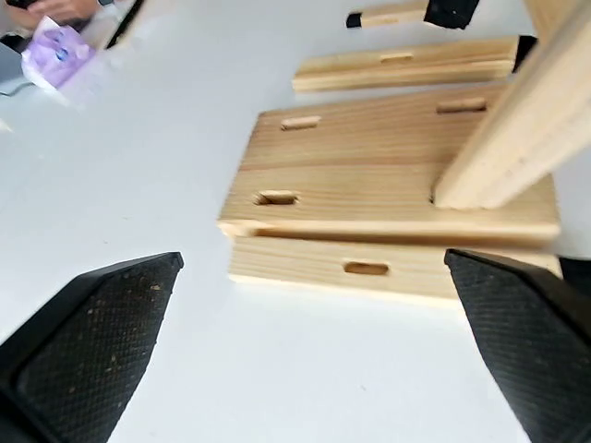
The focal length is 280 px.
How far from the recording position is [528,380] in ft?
0.20

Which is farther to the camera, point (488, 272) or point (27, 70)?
point (27, 70)

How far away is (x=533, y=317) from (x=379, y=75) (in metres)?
0.28

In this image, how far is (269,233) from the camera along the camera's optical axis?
0.22 meters

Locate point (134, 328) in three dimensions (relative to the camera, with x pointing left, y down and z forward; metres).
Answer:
(0.043, 0.023, 0.072)

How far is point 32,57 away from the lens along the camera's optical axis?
50.7cm

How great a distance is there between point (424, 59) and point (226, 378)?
0.32 metres

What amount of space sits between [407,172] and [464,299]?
13.5 centimetres

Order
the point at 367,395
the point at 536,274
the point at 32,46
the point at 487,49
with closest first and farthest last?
1. the point at 536,274
2. the point at 367,395
3. the point at 487,49
4. the point at 32,46

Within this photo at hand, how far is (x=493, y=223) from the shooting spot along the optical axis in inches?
6.51

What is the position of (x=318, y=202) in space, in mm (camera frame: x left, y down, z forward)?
(-10, -28, 213)

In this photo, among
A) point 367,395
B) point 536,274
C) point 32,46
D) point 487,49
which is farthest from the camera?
point 32,46

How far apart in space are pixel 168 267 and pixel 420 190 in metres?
0.17

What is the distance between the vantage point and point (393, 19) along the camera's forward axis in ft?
1.08

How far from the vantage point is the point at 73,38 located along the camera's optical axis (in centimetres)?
53.3

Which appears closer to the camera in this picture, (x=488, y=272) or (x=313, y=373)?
(x=488, y=272)

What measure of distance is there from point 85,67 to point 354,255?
0.68 m

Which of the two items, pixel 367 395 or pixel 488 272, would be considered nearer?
pixel 488 272

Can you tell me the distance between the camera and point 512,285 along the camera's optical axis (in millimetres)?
66

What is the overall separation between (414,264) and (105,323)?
0.514 feet

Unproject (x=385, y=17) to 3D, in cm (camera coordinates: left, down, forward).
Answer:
(-9.5, -26.3, 33.1)

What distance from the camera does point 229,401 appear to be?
182 mm

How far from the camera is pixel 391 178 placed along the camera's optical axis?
203mm
